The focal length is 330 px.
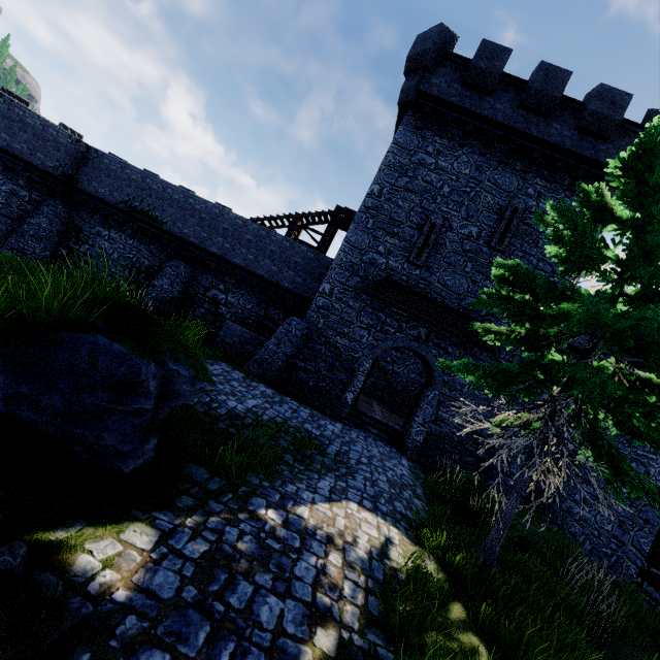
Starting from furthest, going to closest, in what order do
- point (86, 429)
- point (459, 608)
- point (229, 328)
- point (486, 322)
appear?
point (229, 328), point (486, 322), point (459, 608), point (86, 429)

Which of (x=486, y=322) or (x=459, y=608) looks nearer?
(x=459, y=608)

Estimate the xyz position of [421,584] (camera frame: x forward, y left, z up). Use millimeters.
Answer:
(4863, -1345, -3746)

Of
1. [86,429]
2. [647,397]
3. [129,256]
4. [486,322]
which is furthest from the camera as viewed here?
[129,256]

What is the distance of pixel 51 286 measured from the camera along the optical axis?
405 cm

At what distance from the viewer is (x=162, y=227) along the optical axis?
18.8 meters

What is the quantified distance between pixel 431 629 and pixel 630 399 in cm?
429

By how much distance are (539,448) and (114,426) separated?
276 inches

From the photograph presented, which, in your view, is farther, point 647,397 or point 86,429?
point 647,397

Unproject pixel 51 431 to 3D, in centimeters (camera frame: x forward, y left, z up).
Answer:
(358, 302, -110)

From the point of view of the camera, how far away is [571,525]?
13953 millimetres

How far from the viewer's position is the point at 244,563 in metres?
3.76

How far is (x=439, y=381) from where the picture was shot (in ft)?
46.0

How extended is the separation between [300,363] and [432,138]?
1156cm

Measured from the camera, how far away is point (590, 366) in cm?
492

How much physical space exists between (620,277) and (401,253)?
9074mm

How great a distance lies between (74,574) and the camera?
276cm

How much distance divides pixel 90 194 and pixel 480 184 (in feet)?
69.4

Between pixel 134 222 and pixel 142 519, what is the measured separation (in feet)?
64.7

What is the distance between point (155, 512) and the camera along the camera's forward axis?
392 cm

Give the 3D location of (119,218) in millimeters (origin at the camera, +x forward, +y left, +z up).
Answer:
(19203, 12272, 6511)

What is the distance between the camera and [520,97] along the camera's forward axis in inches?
551

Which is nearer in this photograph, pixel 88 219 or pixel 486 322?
pixel 486 322
